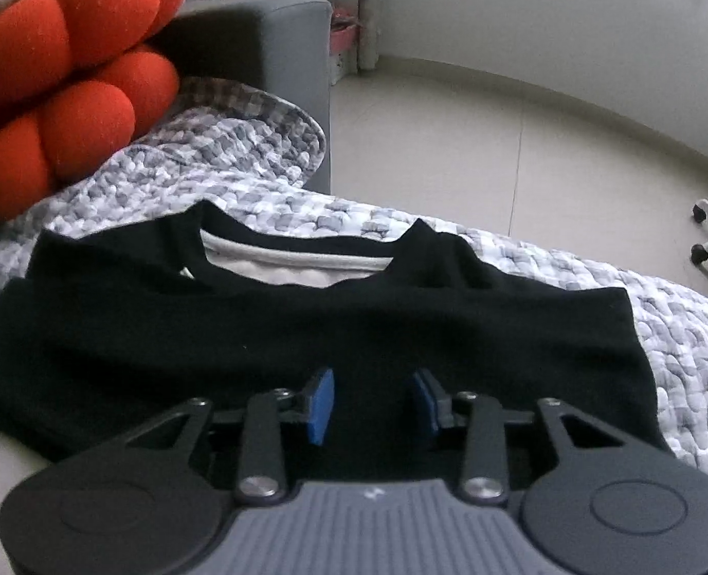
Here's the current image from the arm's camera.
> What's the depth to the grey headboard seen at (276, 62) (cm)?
42.2
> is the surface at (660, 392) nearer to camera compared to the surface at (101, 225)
Yes.
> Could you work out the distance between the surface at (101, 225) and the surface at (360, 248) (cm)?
22.1
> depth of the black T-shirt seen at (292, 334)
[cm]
18.4
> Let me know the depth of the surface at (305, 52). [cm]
46.7
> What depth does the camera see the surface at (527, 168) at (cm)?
112.5
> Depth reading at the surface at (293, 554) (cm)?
4.1
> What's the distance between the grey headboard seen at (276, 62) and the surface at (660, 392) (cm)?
51.7
